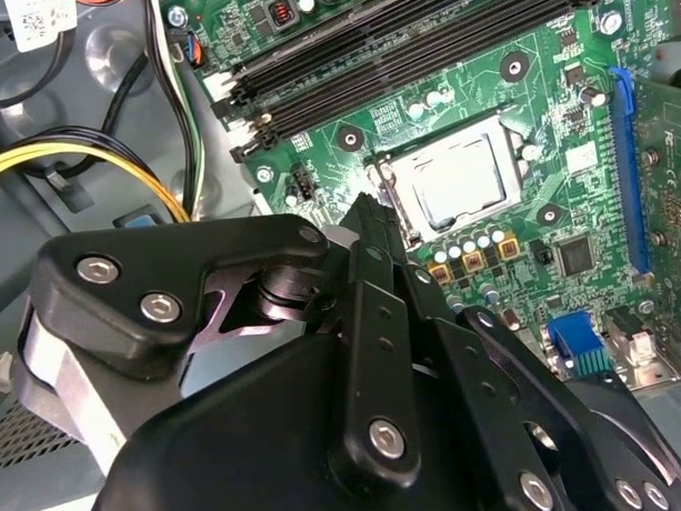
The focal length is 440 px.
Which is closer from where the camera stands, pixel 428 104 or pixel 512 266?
pixel 428 104

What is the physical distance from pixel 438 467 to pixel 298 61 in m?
0.157

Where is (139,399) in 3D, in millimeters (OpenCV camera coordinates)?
(-32, 23, 70)

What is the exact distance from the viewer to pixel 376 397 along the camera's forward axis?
7.0cm

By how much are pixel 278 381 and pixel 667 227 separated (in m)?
0.192

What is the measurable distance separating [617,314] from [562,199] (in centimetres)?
8.1

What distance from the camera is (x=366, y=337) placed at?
3.27 inches

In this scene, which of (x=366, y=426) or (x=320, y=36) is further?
(x=320, y=36)

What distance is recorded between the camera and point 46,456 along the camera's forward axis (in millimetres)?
123

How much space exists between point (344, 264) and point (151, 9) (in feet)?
0.416

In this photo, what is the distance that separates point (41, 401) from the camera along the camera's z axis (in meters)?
0.082

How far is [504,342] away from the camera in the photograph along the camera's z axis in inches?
4.46

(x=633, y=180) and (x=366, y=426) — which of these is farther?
(x=633, y=180)

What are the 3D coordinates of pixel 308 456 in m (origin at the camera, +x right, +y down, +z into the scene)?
(-0.005, 0.029, 0.064)

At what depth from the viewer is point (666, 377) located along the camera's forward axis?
0.738 feet

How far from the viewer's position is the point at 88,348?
0.071 metres

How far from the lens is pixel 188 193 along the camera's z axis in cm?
20.0

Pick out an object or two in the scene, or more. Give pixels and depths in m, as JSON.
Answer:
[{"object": "motherboard", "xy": [560, 121], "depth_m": 0.195}]
